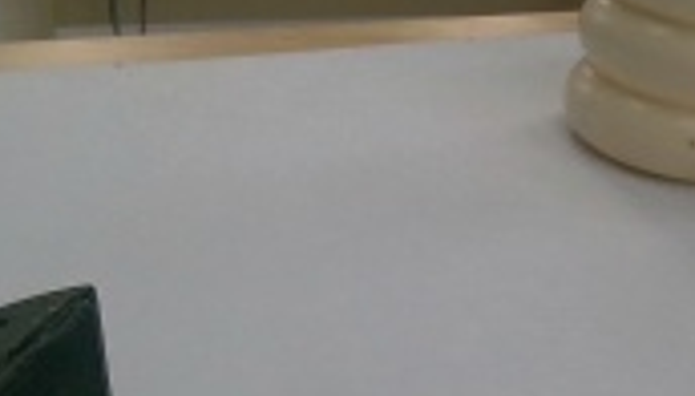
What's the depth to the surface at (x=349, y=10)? 178.9 centimetres
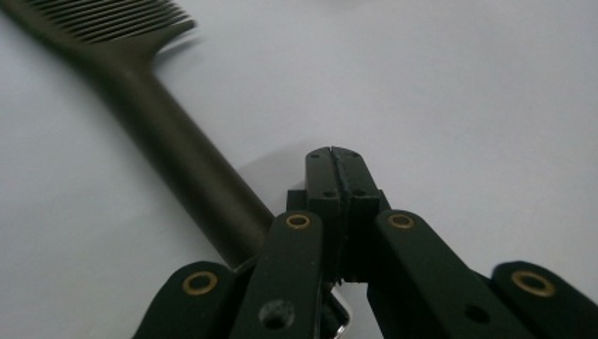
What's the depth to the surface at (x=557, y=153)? 15.1 centimetres
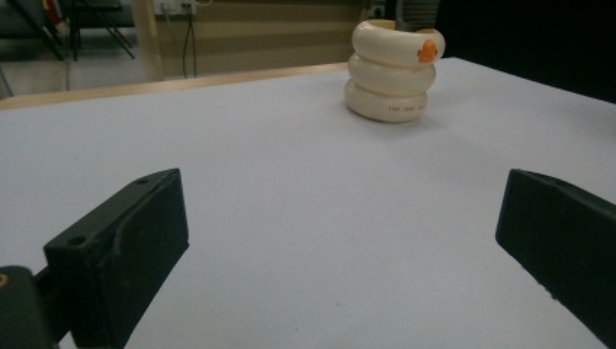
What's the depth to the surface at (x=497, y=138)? 36.3 centimetres
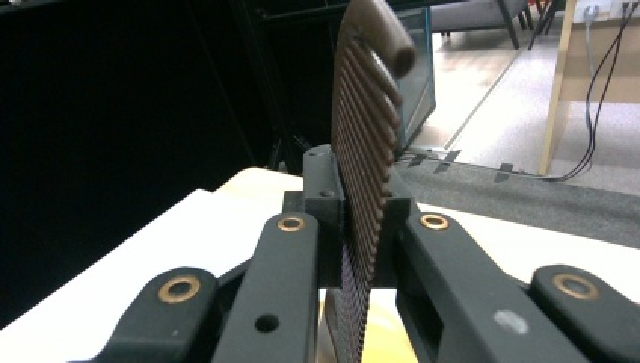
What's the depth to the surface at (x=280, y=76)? 138.3 centimetres
